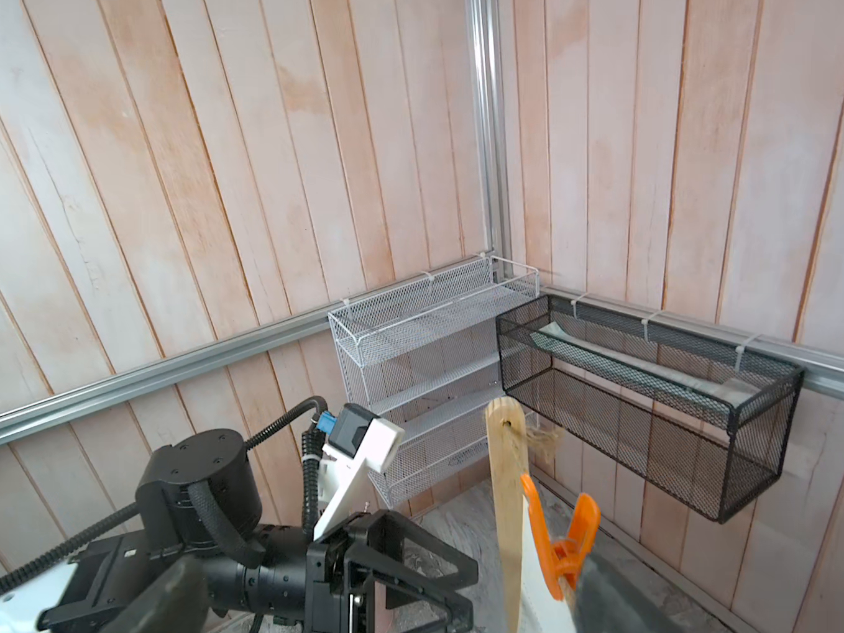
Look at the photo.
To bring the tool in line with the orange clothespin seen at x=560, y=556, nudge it right.
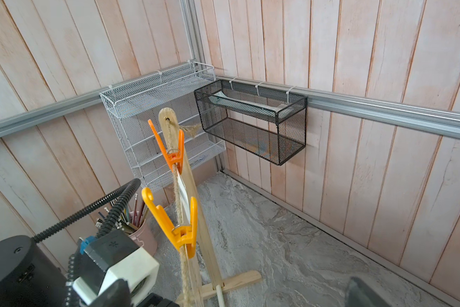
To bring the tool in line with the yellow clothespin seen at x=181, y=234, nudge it left.
